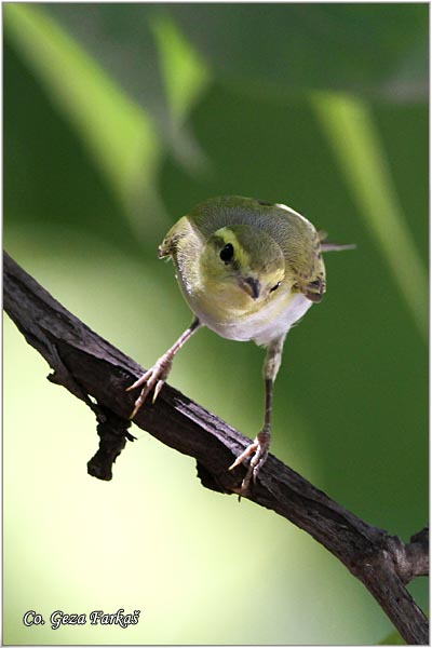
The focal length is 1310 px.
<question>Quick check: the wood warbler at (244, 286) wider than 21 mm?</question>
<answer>yep</answer>
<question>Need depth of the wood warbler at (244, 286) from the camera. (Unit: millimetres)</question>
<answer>298 mm</answer>
